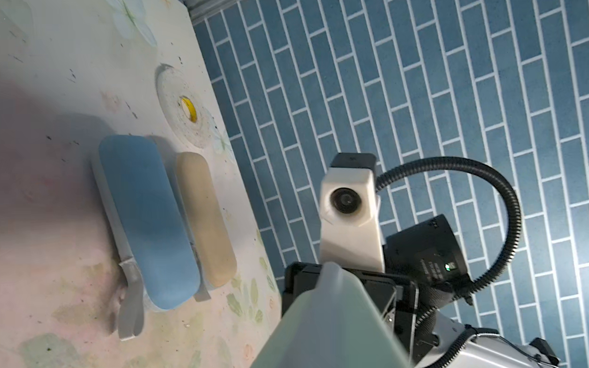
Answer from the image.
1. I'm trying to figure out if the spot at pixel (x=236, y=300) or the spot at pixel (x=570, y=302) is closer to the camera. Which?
the spot at pixel (x=236, y=300)
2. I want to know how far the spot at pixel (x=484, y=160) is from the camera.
640 millimeters
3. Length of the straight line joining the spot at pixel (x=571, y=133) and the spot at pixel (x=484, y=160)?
159 millimeters
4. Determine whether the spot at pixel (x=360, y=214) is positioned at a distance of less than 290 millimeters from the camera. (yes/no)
yes
